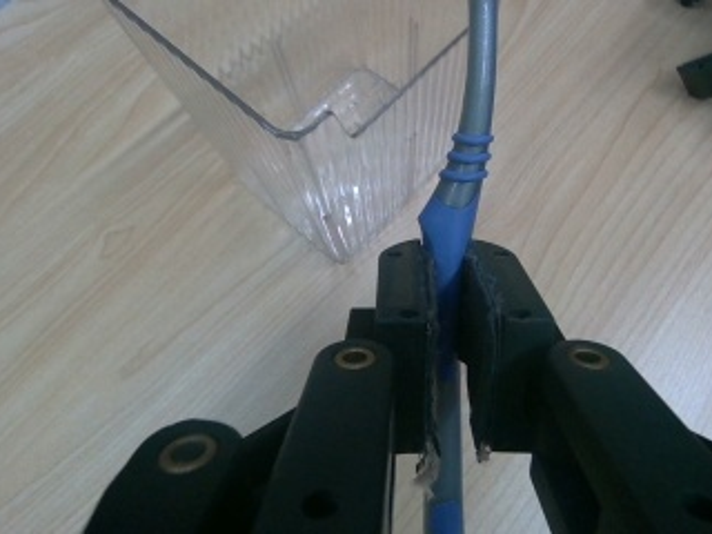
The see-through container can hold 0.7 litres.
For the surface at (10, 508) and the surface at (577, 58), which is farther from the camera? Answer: Probably the surface at (577, 58).
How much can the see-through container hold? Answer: 0.7 litres
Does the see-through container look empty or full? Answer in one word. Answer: Empty
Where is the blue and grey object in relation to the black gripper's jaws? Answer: The blue and grey object is held between the two black jaws.
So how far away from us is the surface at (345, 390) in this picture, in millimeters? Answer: Close to 66 millimeters.
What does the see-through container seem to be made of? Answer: Clear plastic
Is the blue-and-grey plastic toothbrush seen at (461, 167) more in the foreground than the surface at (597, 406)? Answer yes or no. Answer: No.
